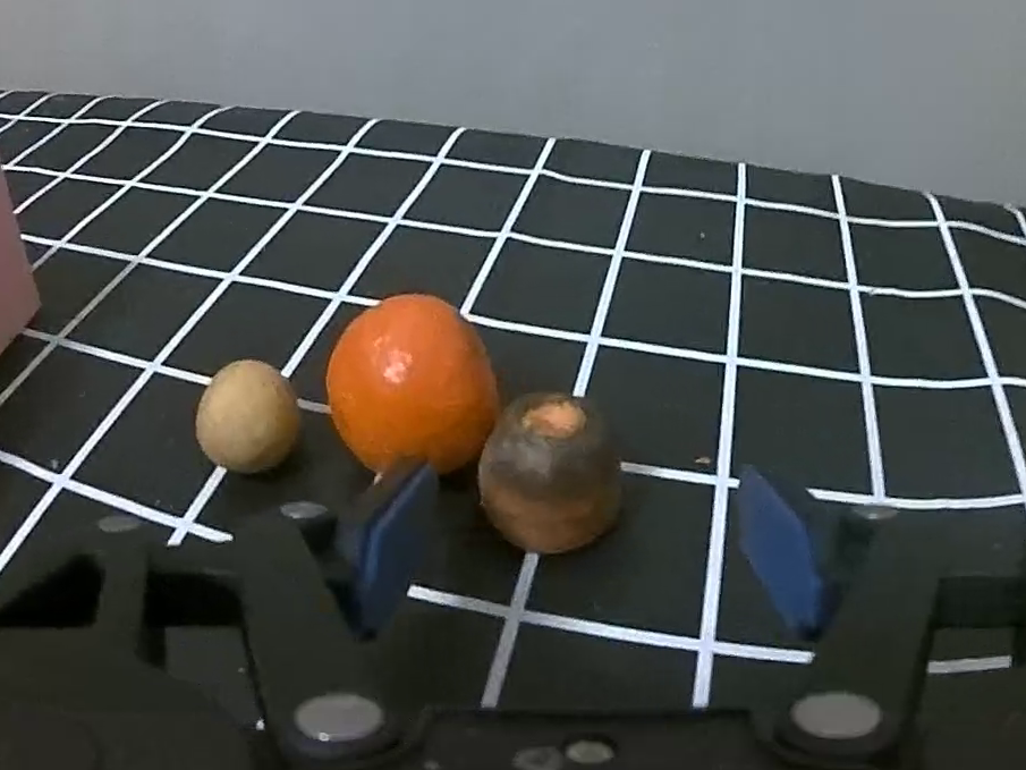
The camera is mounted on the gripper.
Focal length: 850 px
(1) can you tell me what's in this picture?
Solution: a gripper with blue pads reaches toward a small tan ball-like object, a shiny orange round object and a brownish rounded one on a black surface with white grid lines, with part of something pink at the left edge.
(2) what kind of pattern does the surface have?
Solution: it's black with a grid of white lines.
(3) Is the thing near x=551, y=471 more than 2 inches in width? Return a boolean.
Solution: False
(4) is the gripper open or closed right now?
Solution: it's open
